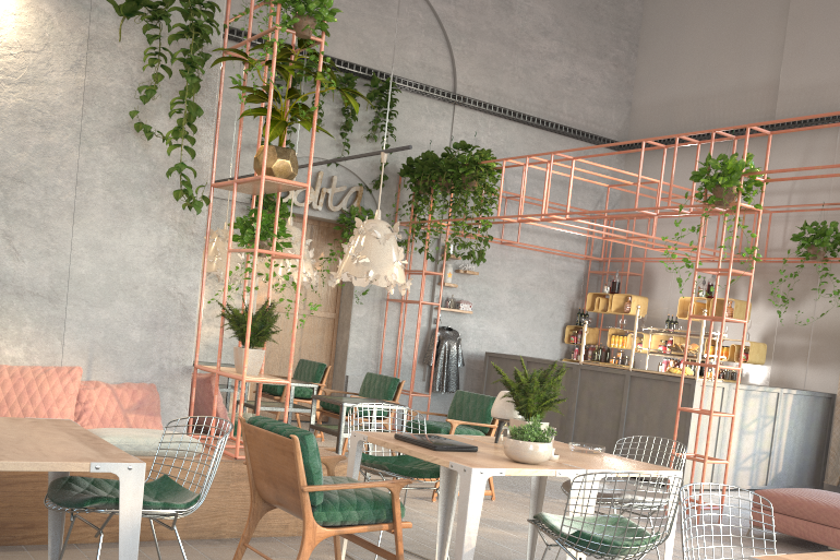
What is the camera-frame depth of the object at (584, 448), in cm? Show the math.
Opposite edges: (569, 446), (605, 451)
Actual size across the view ~ 21.1 cm
Size in pixels = sqrt((605 - 569)**2 + (451 - 446)**2) = 36 px
Focal length ~ 970 px
Distance = focal length * actual size / size in pixels = 970 * 21.1 / 36 = 568.5 cm
